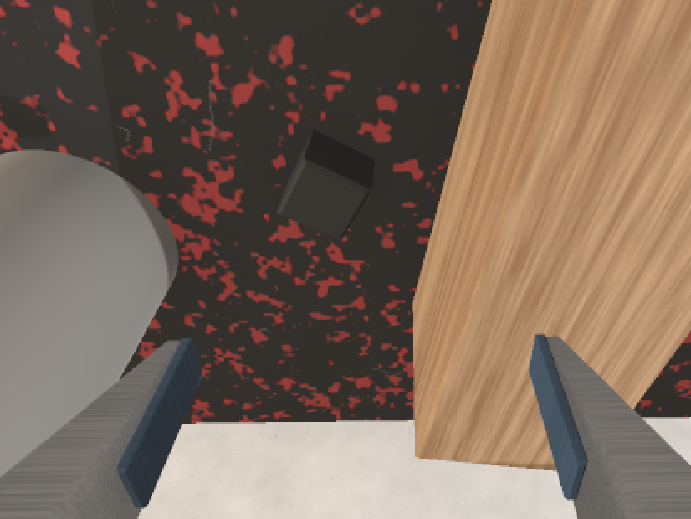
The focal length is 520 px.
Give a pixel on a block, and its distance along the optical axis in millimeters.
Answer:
[626, 163], 91 millimeters

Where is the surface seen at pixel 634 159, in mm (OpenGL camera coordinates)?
(54, 19, -91)

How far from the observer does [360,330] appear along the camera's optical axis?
8.95 inches

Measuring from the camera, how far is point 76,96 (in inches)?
6.80

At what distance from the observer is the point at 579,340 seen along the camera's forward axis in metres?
0.122

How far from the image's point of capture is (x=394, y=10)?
0.145 meters

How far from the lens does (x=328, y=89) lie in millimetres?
162

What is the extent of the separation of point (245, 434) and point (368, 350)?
511 millimetres

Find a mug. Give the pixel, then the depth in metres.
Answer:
(4, 320), 0.138 metres

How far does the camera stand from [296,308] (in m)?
0.222

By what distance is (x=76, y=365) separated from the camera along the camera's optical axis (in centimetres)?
14.9

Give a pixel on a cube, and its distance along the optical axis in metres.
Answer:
[327, 186], 0.158 metres

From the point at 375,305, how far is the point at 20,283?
4.71 inches

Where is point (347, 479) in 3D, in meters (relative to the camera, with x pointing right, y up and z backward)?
(0.005, -0.260, -0.628)

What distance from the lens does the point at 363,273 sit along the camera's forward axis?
0.207m
